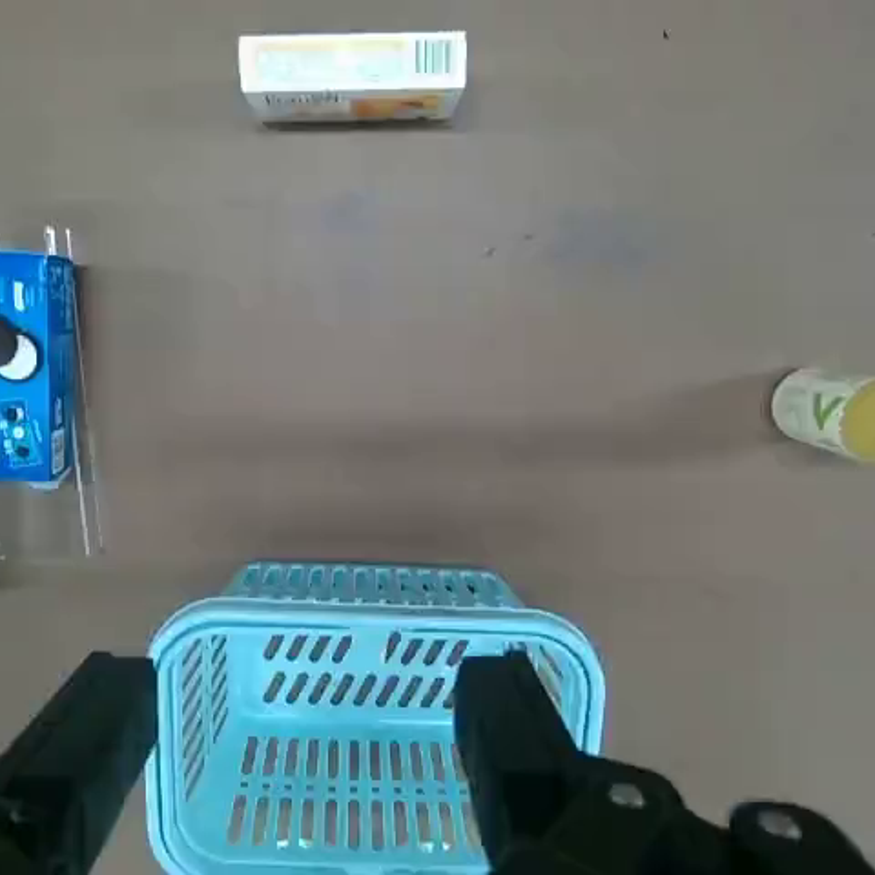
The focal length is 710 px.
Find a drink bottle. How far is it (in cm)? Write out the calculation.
Location: (861, 414)
Edges: (849, 458), (857, 376)
Size in the image = √((857 − 849)² + (458 − 376)²) = 82 px
Physical size ≈ 6.3 cm
Distance from the camera = focal length × physical size / size in the image = 710 × 6.3 / 82 = 54.5 cm
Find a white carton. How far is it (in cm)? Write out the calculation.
Location: (352, 79)
Edges: (240, 82), (468, 75)
Size in the image = √((468 − 240)² + (82 − 75)²) = 228 px
Physical size ≈ 15.8 cm
Distance from the camera = focal length × physical size / size in the image = 710 × 15.8 / 228 = 49.2 cm
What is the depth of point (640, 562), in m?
0.653
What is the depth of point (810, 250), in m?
0.596
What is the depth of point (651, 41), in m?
0.564
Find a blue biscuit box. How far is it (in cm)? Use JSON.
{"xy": [19, 363], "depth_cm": 53.4}
